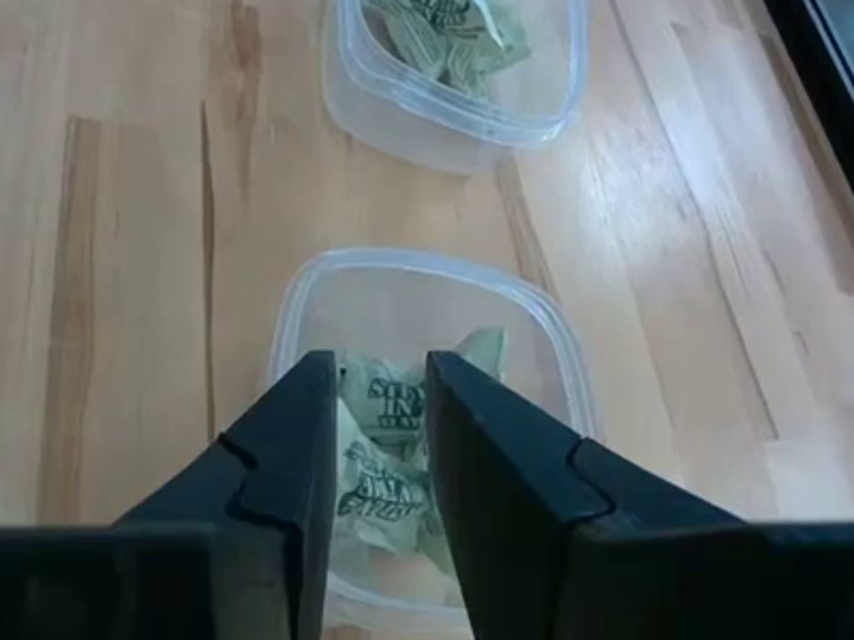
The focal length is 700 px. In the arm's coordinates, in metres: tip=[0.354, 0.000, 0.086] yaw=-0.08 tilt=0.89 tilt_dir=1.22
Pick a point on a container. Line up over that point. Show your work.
Container: pixel (407, 287)
Going straight down, the gripper lands at: (254, 496)
Error right in the picture ~ 0.027 m
Error up in the picture ~ 0.045 m
Picture right, in the arm's axes = (cos(yaw), sin(yaw)) = (cos(-0.08), sin(-0.08)) = (0.997, -0.080)
Picture up, in the arm's axes = (-sin(yaw), cos(yaw)) = (0.080, 0.997)
Move = error right * picture right + error up * picture up = 0.027 * (0.997, -0.080) + 0.045 * (0.080, 0.997) = (0.031, 0.043) m
New position = tip + move = (0.354, 0.000) + (0.031, 0.043) = (0.385, 0.043) m
Distance to move = sqrt(0.031**2 + 0.043**2) = 0.053 m
Lined up already (within 0.02 m)? 0.053 >= 0.02, so no
